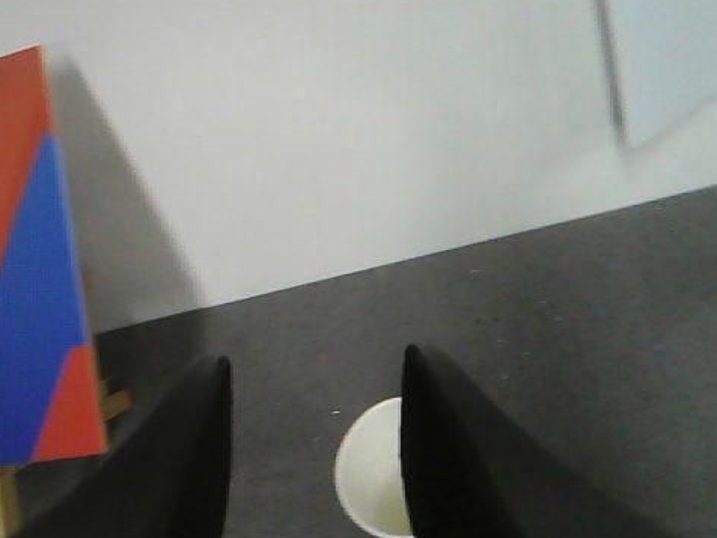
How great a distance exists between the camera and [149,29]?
579 millimetres

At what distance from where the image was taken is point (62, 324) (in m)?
0.532

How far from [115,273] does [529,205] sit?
0.431 metres

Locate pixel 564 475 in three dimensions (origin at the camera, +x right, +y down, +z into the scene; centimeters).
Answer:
(2.2, 2.2, 8.4)

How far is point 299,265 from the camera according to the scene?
0.769 metres

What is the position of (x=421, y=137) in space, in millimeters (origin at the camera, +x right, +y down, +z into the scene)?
(55, -116, 652)

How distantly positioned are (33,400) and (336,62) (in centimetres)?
34.8

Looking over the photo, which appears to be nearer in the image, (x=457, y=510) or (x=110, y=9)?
(x=457, y=510)

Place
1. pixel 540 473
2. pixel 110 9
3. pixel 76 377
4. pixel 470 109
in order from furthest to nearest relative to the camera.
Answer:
pixel 470 109, pixel 110 9, pixel 76 377, pixel 540 473

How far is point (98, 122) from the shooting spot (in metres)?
0.641

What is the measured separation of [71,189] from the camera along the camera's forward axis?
2.284 ft

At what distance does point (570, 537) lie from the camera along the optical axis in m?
0.072

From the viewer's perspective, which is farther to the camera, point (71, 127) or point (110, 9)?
point (71, 127)

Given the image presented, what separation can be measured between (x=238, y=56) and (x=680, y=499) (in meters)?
0.458

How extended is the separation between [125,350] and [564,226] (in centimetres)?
47.4

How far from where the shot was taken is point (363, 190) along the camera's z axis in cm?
69.6

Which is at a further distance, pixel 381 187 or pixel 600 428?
pixel 381 187

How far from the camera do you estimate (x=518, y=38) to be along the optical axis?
58.2 centimetres

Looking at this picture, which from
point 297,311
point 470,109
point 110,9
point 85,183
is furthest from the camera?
point 297,311

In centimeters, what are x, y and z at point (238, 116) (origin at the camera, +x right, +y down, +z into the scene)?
(-10.5, -13.3, 63.6)

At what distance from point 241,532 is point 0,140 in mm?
365

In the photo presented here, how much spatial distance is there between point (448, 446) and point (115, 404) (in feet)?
2.219

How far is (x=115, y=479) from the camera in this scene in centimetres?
8.0
